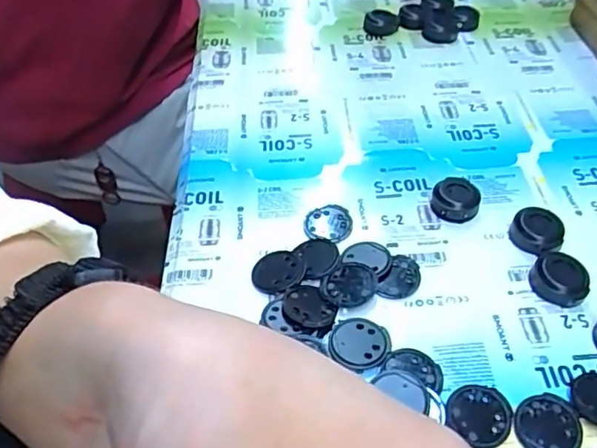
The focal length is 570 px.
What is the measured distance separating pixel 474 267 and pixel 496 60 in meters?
0.238

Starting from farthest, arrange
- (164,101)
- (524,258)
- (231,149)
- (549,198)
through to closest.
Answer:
(164,101)
(231,149)
(549,198)
(524,258)

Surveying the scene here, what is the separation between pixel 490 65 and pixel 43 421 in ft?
1.448

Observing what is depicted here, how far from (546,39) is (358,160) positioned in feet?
0.789

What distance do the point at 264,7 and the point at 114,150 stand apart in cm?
29.1

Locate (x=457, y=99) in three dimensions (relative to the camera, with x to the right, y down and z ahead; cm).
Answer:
(12.4, -9.7, 43.6)

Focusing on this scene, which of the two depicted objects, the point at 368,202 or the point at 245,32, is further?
the point at 245,32

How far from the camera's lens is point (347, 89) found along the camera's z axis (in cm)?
45.2

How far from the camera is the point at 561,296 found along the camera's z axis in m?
0.302

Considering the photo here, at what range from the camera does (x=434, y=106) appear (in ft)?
1.419

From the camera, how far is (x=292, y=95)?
0.445 meters

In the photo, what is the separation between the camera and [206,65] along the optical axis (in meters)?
0.484

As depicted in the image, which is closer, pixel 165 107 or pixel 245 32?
pixel 245 32

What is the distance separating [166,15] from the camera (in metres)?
0.750

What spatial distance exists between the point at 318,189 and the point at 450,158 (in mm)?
97

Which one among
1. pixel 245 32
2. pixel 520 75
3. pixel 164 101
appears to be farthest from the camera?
pixel 164 101

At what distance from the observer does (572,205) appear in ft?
1.161

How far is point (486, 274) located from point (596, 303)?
5.9 cm

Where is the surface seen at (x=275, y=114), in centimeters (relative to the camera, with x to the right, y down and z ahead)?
(-1.7, -8.3, 43.2)

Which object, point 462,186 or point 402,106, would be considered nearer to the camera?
point 462,186

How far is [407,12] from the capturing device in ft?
1.697

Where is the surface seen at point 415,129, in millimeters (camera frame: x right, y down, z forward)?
(86, -69, 413)

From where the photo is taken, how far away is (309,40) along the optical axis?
0.505 metres
